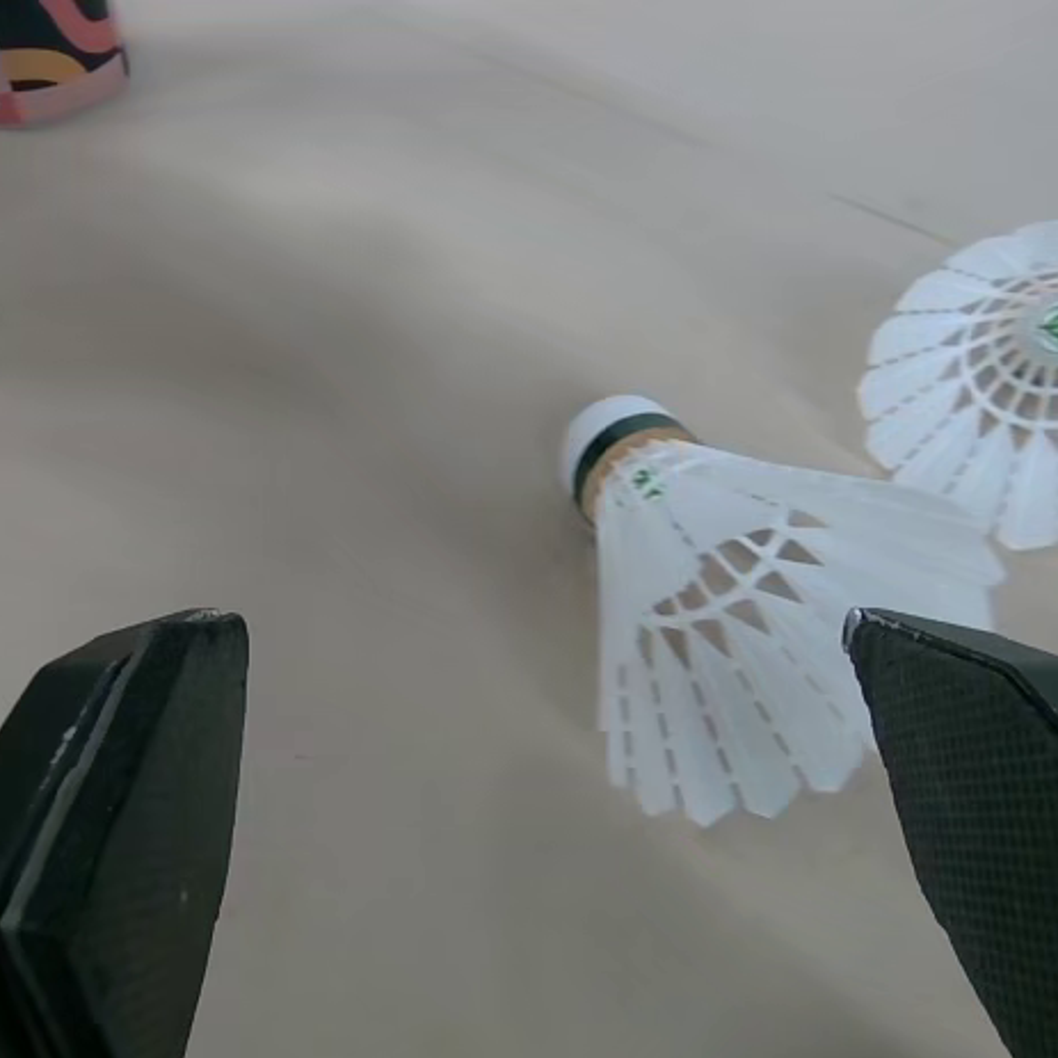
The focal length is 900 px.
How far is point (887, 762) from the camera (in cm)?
9.4
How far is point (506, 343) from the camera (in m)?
0.217
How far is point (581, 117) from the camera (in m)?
0.303
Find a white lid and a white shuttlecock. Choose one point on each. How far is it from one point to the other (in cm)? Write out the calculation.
White lid: pixel (613, 410), depth ≈ 18.3 cm
White shuttlecock: pixel (1024, 389), depth ≈ 19.6 cm
Difference across the image ≈ 9.3 cm
Depth difference = 19.6 − 18.3 = 1.3 cm
Straight-line distance = √(difference across the image² + depth difference²) = √(9.3² + 1.3²) = 9.4 cm
